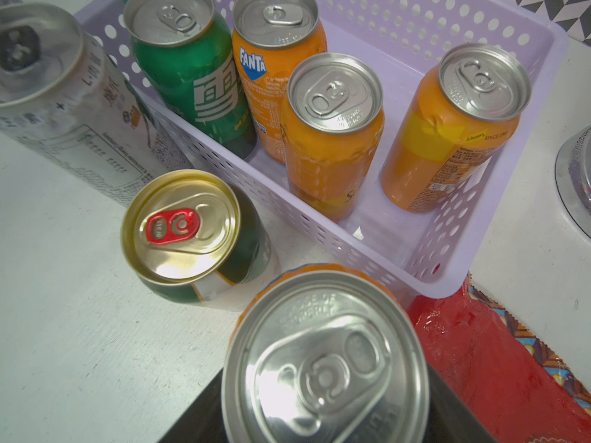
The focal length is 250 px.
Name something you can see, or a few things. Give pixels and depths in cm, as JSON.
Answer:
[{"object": "orange Fanta can", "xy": [324, 360], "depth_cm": 6.9}]

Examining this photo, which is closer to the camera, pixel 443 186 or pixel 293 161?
pixel 293 161

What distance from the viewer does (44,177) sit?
0.257m

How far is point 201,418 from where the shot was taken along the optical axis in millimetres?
67

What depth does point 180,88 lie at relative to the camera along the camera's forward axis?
0.175 metres

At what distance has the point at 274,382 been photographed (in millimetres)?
67

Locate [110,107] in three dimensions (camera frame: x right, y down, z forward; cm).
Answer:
(-8.9, -5.1, 12.5)

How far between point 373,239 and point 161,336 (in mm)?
200

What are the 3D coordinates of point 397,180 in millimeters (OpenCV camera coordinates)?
(89, -32, 213)

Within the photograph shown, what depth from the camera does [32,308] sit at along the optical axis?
218 millimetres

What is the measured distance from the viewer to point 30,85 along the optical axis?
107mm

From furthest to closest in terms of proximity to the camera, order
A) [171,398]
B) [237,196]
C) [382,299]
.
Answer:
[171,398]
[237,196]
[382,299]

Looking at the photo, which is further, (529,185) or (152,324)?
(529,185)

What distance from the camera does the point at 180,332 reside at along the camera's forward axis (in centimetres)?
20.8

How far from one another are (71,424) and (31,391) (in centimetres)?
4.2

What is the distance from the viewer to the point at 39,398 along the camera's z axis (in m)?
0.195

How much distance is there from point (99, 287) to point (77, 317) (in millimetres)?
26

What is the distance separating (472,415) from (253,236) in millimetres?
104
